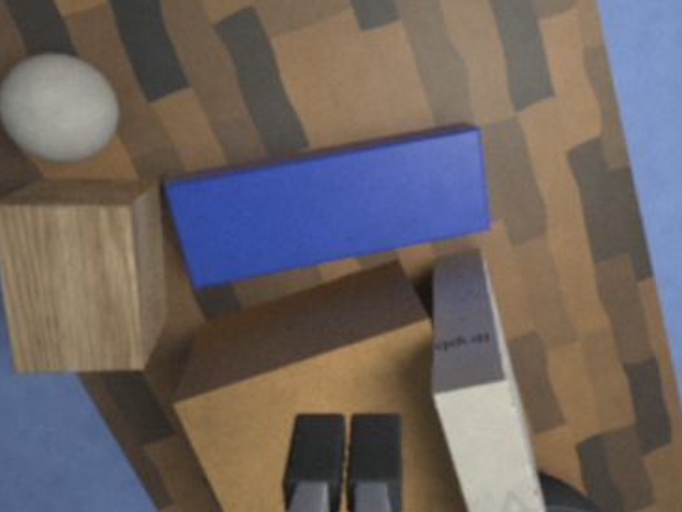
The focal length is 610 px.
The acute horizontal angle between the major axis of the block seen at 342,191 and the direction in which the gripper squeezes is 9 deg.
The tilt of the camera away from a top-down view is 19 deg.
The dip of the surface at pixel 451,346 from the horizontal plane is 90 deg.
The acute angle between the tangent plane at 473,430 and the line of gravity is 77 deg.
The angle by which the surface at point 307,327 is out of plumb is 0 deg.
